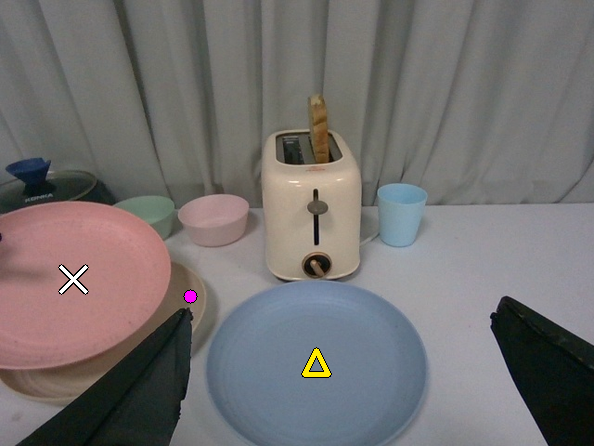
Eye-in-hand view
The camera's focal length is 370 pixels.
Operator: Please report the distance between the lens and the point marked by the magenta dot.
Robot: Its depth is about 19.2 inches.
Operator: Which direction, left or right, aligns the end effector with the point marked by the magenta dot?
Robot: Left!
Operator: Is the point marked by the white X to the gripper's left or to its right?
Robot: The point marked by the white X? left.
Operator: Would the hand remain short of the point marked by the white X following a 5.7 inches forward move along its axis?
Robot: Yes
